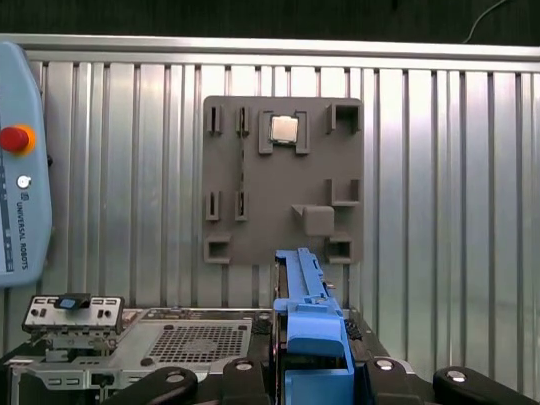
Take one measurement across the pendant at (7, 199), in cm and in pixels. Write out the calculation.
True size ≈ 29.2 cm
Edge pixels: (7, 42), (7, 286)
Apparent size = 286 - 42 = 244 px
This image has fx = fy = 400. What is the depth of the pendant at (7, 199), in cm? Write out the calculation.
Distance = focal length * true size / apparent size = 400 * 29.2 / 244 = 47.9 cm
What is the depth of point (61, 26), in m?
1.327
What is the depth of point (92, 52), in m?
0.514
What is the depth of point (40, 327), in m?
0.377
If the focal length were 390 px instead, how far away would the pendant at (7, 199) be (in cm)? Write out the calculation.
Distance = focal length * true size / apparent size = 390 * 29.2 / 244 = 46.7 cm
